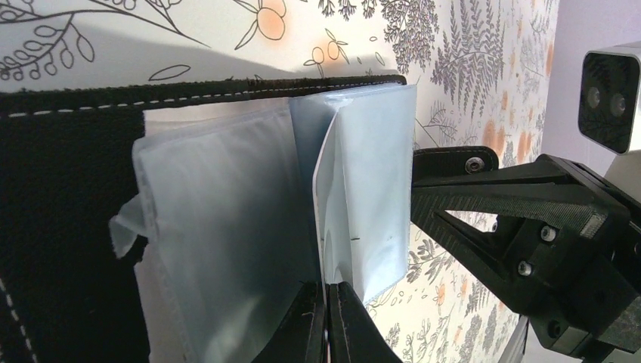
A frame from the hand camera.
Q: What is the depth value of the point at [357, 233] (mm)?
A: 133
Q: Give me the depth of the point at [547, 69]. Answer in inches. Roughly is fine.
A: 18
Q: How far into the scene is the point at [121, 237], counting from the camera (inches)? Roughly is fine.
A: 3
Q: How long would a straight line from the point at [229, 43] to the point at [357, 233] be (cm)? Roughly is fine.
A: 8
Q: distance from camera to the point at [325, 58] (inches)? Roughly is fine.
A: 5
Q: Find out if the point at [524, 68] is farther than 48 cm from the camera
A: Nope.
